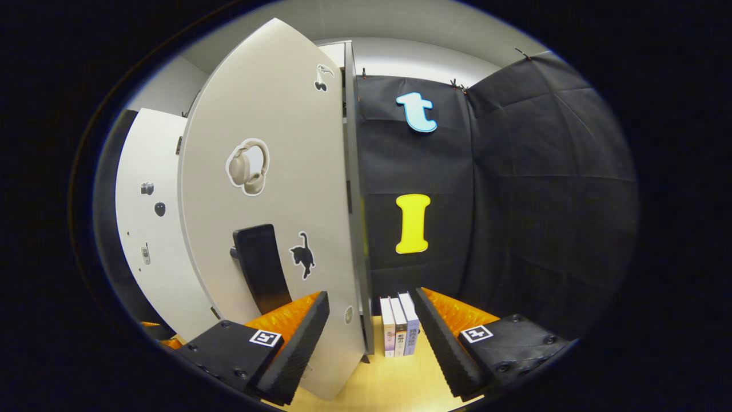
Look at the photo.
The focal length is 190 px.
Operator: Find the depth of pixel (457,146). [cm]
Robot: 78.8 cm
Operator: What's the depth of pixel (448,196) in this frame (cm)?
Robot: 80.2 cm
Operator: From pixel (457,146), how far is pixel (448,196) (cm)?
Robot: 30.6 cm
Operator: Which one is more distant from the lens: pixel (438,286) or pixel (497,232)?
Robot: pixel (438,286)
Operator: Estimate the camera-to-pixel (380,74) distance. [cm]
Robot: 75.4 cm
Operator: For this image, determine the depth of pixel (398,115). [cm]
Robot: 76.2 cm
